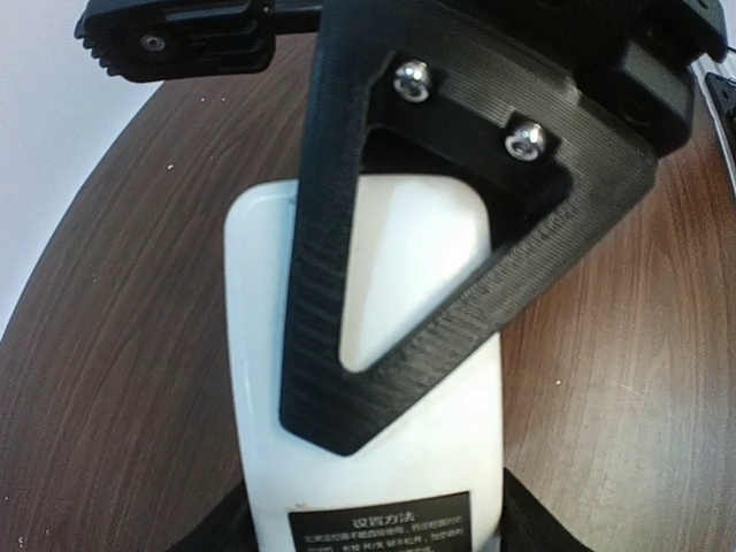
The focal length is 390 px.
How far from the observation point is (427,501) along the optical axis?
0.221 ft

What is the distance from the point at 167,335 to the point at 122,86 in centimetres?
41.3

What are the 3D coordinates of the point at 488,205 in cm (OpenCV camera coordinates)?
(2.3, -1.7, 7.7)

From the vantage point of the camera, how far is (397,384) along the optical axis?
2.49 inches

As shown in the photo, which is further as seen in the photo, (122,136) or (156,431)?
(122,136)

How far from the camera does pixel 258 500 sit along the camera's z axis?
6.6 cm

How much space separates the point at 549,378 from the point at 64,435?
0.38 meters

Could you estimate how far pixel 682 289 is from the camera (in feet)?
0.69

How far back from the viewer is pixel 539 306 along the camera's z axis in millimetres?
225

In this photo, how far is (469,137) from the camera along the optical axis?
0.06 metres

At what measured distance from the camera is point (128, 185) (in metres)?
0.36

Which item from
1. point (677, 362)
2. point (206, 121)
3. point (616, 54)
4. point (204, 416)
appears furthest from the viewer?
point (206, 121)

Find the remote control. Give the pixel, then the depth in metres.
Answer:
(380,461), 0.068 metres

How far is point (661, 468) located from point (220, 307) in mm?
311

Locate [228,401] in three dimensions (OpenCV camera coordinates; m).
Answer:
(-0.098, 0.075, 0.233)

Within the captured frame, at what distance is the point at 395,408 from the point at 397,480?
1.7 cm

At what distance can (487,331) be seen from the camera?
2.46 inches
